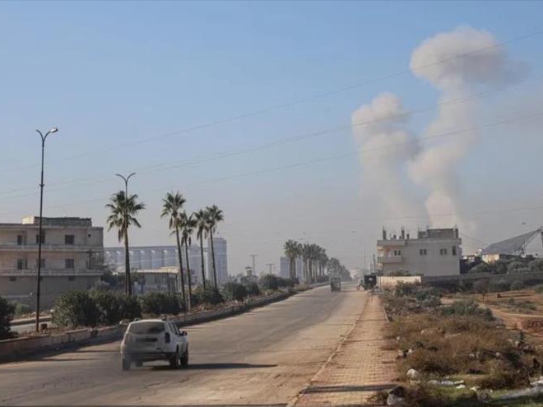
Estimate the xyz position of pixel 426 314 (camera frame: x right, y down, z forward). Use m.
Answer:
(10.53, 7.55, 58.67)

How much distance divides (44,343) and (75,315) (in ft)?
47.5

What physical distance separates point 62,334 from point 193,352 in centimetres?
891

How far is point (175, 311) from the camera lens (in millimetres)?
71976

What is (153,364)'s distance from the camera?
93.3ft

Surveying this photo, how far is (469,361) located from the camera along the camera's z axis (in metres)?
21.9

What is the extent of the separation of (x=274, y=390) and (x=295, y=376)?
3.75m

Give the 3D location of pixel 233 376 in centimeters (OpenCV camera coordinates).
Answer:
(-102, 465, 2332)

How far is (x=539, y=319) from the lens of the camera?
59.6 m

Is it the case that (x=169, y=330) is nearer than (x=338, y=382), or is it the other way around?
(x=338, y=382)

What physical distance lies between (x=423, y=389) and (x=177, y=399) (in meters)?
5.17

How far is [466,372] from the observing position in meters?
20.9

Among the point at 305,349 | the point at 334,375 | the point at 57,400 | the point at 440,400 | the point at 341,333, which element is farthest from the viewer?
the point at 341,333

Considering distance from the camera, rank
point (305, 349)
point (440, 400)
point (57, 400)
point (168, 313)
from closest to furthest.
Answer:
point (440, 400) < point (57, 400) < point (305, 349) < point (168, 313)

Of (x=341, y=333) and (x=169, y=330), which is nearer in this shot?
(x=169, y=330)

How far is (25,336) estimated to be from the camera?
134 feet

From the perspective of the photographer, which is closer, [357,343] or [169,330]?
[169,330]

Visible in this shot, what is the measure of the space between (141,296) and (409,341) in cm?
4046

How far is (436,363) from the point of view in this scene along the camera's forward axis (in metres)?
21.3

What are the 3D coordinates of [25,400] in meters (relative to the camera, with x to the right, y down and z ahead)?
(-5.03, 4.03, 18.02)

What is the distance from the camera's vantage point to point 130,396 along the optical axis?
18.5 meters

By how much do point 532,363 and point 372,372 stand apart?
4606 millimetres

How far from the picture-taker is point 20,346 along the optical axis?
3607cm
